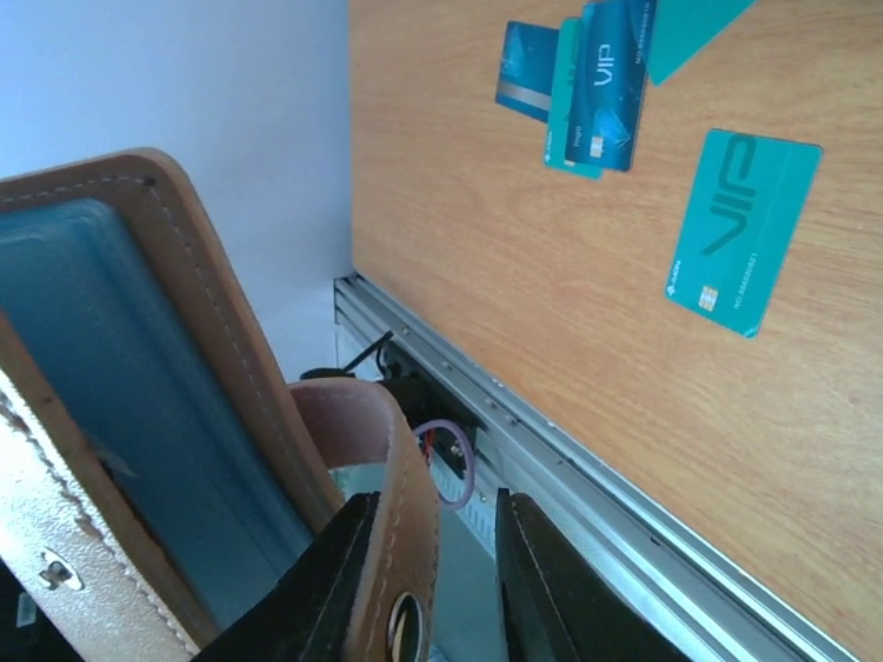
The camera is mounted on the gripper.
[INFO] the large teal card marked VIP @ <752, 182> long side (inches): 3.3
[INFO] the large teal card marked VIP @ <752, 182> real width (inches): 2.0
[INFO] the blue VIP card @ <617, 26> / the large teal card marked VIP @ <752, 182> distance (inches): 4.6
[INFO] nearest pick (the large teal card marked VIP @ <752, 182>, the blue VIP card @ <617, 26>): large teal card marked VIP
